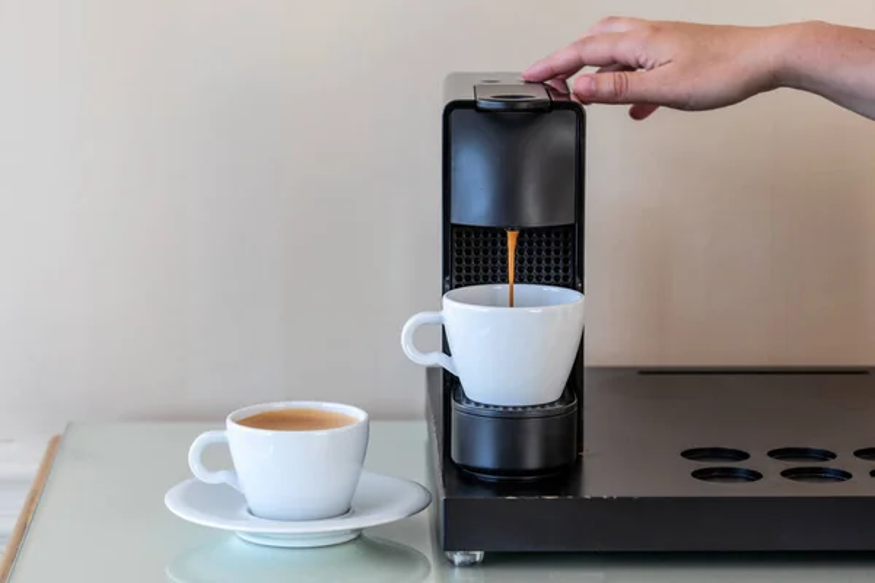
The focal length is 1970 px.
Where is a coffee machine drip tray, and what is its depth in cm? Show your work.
Pixel: (514, 437)
Opposite edges: (451, 435), (576, 437)
Apparent size = √((576 - 451)² + (437 - 435)²) = 125 px
Real size ≈ 7.5 cm
Distance = focal length · real size / apparent size = 1970 · 7.5 / 125 = 118.2 cm
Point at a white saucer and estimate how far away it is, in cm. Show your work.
Pixel: (308, 532)
Opposite edges: (174, 512), (430, 500)
Apparent size = √((430 - 174)² + (512 - 500)²) = 256 px
Real size ≈ 15.8 cm
Distance = focal length · real size / apparent size = 1970 · 15.8 / 256 = 121.6 cm
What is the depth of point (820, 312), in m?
1.597
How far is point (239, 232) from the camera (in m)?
1.547
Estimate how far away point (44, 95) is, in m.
1.520
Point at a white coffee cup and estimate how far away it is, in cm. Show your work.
Pixel: (506, 341)
Opposite edges: (401, 340), (579, 343)
Apparent size = √((579 - 401)² + (343 - 340)²) = 178 px
Real size ≈ 10.6 cm
Distance = focal length · real size / apparent size = 1970 · 10.6 / 178 = 117.3 cm
